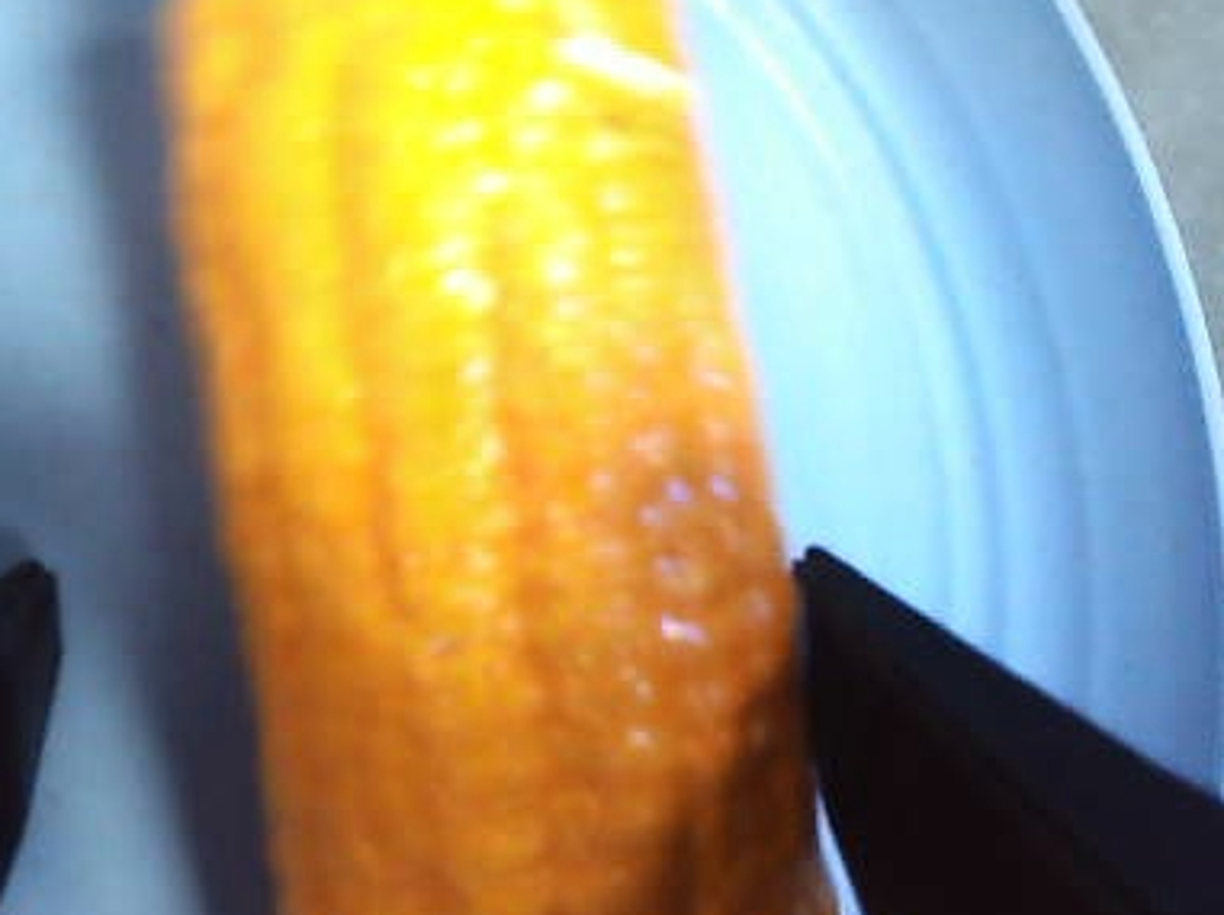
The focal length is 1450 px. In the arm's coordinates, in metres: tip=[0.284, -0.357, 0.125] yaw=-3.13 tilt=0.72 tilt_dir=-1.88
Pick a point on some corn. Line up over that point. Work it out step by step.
Corn: pixel (486, 534)
Spot straight below the gripper: (440, 596)
Gap right in the image ≈ -0.003 m
Gap up in the image ≈ 0.003 m
Image right, in the arm's axes = (cos(yaw), sin(yaw)) = (cos(-3.13), sin(-3.13)) = (-1.000, -0.012)
Image up, in the arm's axes = (-sin(yaw), cos(yaw)) = (0.012, -1.000)
Move = gap right × image right + gap up × image up = -0.003 × (-1.000, -0.012) + 0.003 × (0.012, -1.000) = (0.003, -0.003) m
Goal = tip + move = (0.284, -0.357) + (0.003, -0.003) = (0.287, -0.360) m
Distance to move = √(0.003² + (-0.003)²) = 0.004 m
Lined up already (within 0.02 m)? 0.004 < 0.02, so yes
